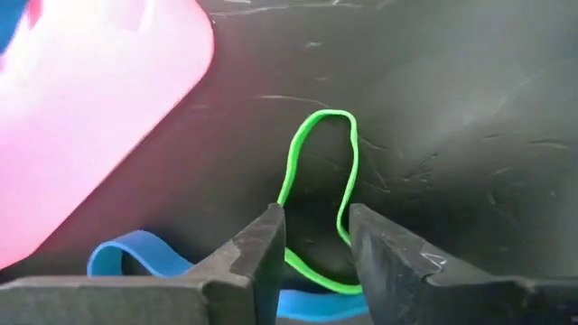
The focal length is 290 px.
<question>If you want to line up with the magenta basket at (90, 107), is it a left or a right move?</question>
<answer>left</answer>
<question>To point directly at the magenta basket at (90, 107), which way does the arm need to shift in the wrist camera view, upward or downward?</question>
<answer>up</answer>
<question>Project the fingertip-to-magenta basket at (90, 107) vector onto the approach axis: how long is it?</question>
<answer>~3.9 cm</answer>
